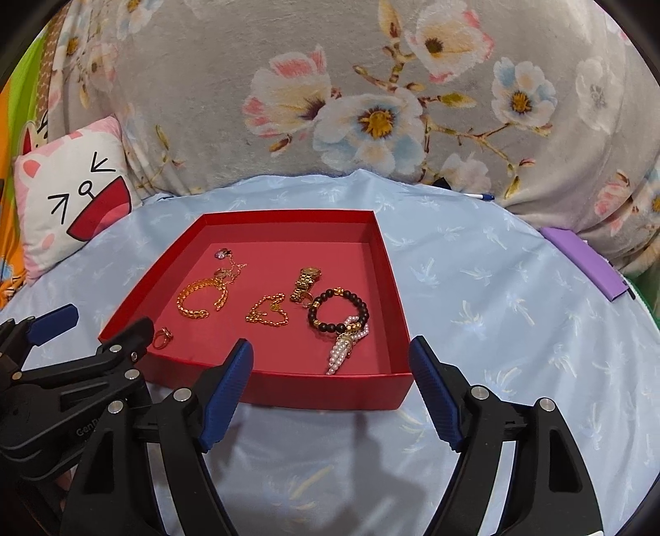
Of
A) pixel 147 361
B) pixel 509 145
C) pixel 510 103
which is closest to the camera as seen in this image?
pixel 147 361

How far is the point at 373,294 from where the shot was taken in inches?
10.45

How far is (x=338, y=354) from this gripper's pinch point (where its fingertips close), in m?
0.065

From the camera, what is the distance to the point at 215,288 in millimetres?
270

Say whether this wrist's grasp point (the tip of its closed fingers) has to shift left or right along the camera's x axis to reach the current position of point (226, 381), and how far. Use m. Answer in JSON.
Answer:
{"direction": "left", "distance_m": 0.039}

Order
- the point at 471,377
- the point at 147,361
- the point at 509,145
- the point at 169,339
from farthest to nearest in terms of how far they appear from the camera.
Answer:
1. the point at 509,145
2. the point at 169,339
3. the point at 471,377
4. the point at 147,361

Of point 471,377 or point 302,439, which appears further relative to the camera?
point 471,377

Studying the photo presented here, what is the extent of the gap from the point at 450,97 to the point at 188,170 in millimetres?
583

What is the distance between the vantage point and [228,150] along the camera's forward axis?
47.1 centimetres

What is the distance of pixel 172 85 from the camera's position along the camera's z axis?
0.343m

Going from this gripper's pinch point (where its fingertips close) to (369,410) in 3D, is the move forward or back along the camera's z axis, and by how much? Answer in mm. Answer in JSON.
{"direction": "forward", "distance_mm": 32}

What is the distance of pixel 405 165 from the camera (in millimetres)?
480

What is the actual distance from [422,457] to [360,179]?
0.453 meters

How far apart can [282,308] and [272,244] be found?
0.126m

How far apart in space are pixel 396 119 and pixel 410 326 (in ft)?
1.285

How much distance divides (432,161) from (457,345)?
411 mm

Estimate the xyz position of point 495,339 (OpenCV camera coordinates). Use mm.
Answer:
(163, 62, 211)

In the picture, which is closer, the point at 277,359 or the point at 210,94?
the point at 277,359

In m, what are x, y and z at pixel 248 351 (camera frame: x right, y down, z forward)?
(-0.037, 0.033, 0.106)

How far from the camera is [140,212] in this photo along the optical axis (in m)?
0.425

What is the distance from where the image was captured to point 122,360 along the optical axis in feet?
0.252

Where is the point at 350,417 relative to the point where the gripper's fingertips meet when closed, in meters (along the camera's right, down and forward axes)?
(0.012, 0.061, 0.030)

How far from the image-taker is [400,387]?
14.2 cm

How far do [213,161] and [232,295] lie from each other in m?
0.392

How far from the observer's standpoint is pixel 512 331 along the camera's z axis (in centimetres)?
21.9

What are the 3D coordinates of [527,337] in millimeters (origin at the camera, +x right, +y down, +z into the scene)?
(210, 64, 209)
